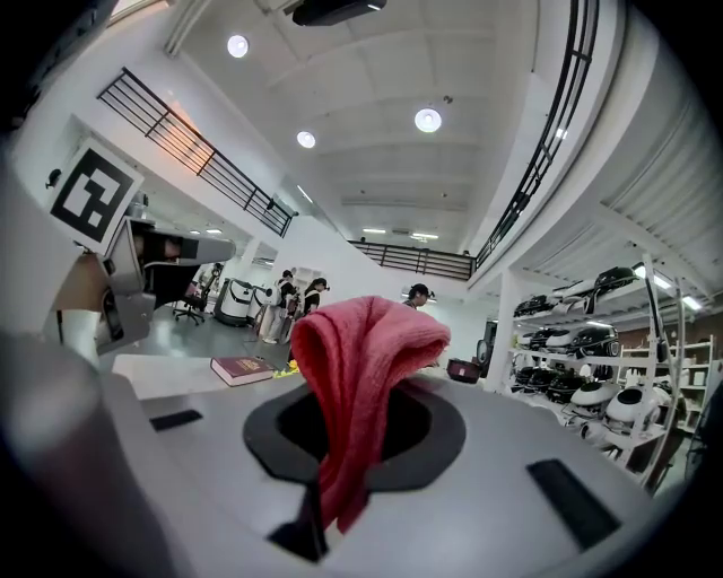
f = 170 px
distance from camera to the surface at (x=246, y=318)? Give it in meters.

3.687

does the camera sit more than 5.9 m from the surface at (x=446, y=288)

nope

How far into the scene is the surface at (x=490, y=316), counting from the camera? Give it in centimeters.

475.9

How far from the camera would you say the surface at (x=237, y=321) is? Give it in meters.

3.346

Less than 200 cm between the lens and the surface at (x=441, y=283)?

nope

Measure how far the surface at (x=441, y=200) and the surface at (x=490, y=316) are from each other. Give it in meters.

4.311

